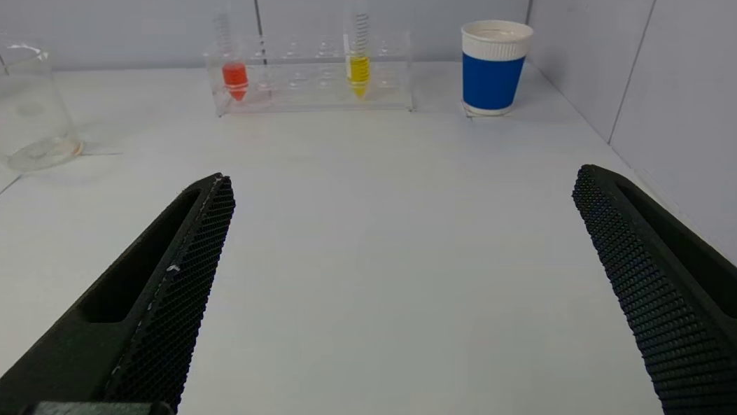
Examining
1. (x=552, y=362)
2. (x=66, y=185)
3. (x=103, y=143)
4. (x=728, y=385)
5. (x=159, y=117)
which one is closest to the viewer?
(x=728, y=385)

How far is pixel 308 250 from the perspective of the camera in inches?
13.72

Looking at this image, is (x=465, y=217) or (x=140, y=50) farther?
(x=140, y=50)

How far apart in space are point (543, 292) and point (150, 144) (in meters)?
0.42

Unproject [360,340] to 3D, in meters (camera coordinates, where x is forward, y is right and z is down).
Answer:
(0.282, -0.005, 0.082)

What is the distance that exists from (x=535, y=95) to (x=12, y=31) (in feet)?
2.46

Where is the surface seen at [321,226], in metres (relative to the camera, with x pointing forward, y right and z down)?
(0.372, -0.038, 0.015)

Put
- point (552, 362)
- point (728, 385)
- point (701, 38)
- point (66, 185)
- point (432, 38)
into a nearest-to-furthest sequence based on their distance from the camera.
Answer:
point (728, 385) < point (552, 362) < point (701, 38) < point (66, 185) < point (432, 38)

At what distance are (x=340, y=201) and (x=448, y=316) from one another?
0.15 metres

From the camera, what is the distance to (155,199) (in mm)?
406

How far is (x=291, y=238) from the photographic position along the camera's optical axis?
35.9cm

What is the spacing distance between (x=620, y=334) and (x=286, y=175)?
30.0 centimetres

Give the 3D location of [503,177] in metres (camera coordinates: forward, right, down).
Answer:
(0.425, 0.126, -0.028)

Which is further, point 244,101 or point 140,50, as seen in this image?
point 140,50

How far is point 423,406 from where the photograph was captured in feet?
0.81

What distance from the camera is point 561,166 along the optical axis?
0.44 m

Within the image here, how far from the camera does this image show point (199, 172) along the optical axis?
0.44 meters

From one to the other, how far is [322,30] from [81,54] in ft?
1.21

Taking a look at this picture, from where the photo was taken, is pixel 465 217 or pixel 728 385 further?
pixel 465 217

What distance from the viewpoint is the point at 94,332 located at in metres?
0.07

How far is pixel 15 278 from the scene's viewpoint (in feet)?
1.08

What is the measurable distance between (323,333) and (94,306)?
21.6cm

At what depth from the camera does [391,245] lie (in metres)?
0.35
